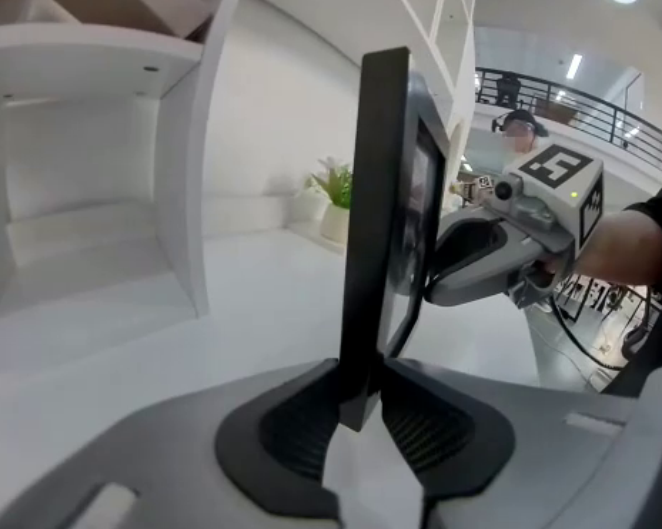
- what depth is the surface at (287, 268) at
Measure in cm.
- 37.4 centimetres.
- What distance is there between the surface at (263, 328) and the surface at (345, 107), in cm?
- The distance is about 65.7 centimetres.
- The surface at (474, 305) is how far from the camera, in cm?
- The camera is 35.8 centimetres from the surface at (474, 305).
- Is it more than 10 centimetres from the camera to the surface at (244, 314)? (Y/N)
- Y
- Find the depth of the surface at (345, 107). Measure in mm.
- It's about 570 millimetres away.
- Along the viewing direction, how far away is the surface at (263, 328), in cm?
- Estimated at 23.8 centimetres.
